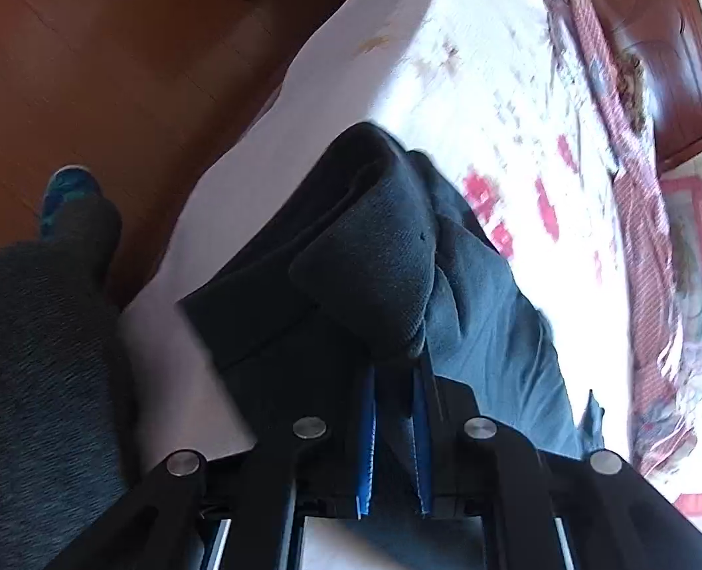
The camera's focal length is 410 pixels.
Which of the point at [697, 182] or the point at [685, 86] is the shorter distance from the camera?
The point at [685, 86]
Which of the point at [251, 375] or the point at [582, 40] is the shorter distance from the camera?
The point at [251, 375]
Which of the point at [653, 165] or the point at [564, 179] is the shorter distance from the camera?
The point at [564, 179]
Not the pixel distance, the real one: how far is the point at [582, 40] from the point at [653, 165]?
Approximately 26.0 inches
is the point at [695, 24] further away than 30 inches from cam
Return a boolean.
True
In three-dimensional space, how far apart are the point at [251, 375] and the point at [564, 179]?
Approximately 24.9 inches
